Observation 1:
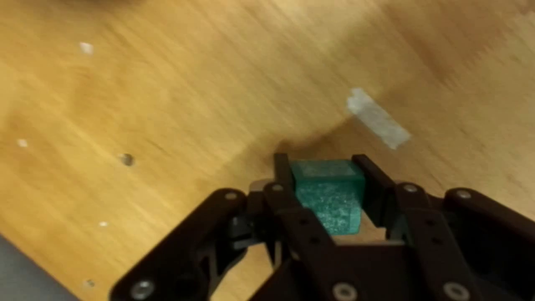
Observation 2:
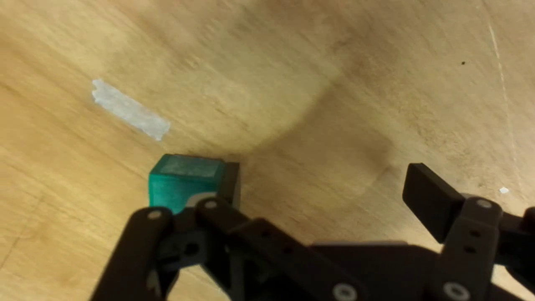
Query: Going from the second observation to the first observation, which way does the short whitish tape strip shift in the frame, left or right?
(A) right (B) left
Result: A
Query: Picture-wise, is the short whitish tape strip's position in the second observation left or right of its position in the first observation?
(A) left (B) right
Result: A
